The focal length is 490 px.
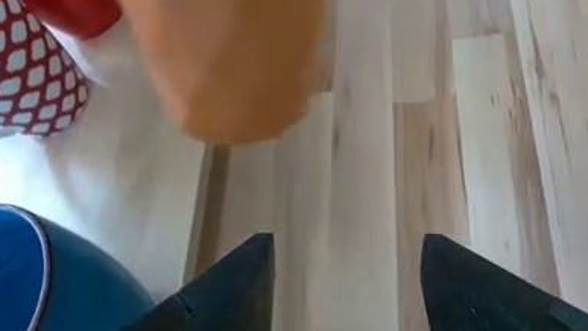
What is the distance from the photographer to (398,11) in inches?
15.19

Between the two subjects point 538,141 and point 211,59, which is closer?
point 211,59

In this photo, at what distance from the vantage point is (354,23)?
39.5 centimetres

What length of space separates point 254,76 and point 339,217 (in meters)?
0.153

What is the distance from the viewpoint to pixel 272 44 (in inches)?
7.16

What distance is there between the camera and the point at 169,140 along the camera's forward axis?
34.0 cm

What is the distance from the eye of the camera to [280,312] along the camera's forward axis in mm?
305

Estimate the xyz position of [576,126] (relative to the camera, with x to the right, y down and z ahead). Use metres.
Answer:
(0.175, -0.024, 0.297)

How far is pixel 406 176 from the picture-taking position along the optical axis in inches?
12.56

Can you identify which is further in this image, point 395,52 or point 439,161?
point 395,52

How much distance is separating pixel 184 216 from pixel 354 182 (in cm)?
11.2

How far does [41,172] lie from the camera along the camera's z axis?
14.44 inches

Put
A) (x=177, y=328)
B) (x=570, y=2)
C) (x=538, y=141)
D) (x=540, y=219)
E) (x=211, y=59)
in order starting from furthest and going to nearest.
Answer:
1. (x=570, y=2)
2. (x=538, y=141)
3. (x=540, y=219)
4. (x=211, y=59)
5. (x=177, y=328)

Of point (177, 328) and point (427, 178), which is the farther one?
point (427, 178)

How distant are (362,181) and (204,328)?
0.270m

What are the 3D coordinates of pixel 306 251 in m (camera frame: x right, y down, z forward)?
(0.008, 0.056, 0.318)

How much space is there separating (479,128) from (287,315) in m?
0.172

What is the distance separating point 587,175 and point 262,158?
0.696 feet

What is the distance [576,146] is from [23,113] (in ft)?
1.196

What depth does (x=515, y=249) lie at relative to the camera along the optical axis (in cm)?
27.6

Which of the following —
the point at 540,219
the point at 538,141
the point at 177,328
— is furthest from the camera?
the point at 538,141

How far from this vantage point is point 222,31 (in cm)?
17.4

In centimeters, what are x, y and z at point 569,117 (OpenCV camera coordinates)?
(17.2, -3.0, 30.1)
